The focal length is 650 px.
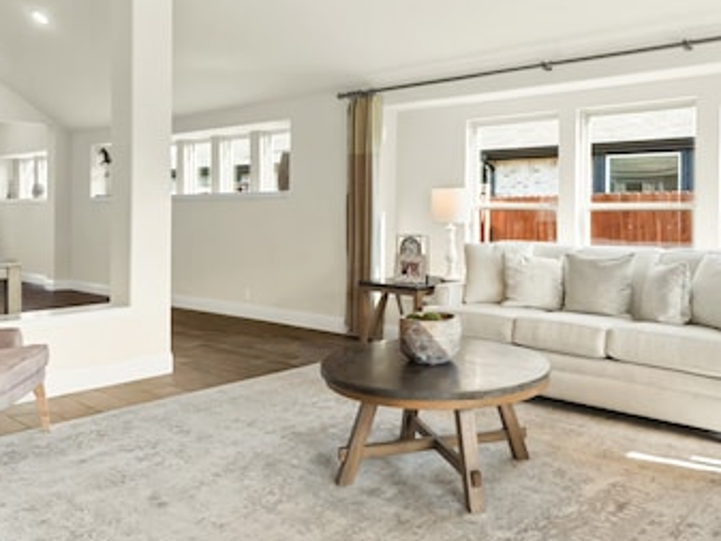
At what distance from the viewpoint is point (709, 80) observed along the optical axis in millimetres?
4215

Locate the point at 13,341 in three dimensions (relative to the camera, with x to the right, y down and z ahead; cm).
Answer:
(-165, 34, 344)

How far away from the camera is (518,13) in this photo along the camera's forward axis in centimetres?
455

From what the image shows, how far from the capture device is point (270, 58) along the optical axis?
6.26 m

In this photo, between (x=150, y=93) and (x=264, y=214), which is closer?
(x=150, y=93)

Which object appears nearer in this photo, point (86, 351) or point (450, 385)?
point (450, 385)

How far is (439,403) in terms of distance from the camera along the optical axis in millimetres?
2365

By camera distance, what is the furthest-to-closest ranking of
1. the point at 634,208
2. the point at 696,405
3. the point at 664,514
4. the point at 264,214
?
the point at 264,214
the point at 634,208
the point at 696,405
the point at 664,514

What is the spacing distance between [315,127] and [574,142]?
2719mm

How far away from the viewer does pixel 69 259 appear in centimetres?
988

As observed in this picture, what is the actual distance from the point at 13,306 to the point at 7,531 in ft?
10.6

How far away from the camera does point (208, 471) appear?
9.70ft

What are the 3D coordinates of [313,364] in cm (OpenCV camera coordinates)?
(-33, 71, 504)

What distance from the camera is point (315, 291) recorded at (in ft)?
22.1

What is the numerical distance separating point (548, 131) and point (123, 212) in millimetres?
3311

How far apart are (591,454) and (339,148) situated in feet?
13.8

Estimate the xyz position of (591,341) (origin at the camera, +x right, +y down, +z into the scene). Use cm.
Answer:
(133, 41, 362)

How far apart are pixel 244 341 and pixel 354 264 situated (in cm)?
119

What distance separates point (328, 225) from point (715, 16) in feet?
12.9

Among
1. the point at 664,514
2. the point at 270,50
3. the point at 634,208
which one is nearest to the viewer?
the point at 664,514

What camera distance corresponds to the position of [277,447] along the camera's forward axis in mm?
3207

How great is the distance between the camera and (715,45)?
3922mm

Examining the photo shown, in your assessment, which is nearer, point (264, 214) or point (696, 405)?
point (696, 405)
